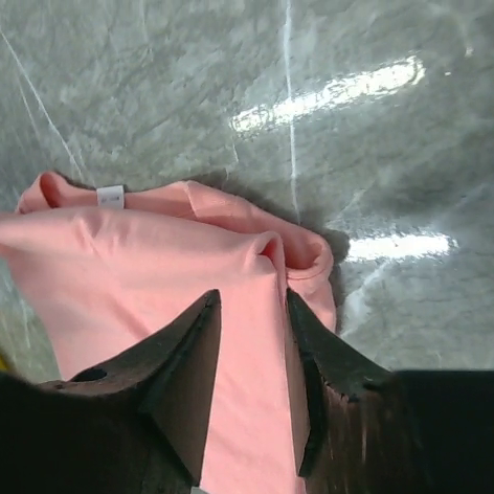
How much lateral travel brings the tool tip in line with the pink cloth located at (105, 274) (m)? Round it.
left: 0.09 meters
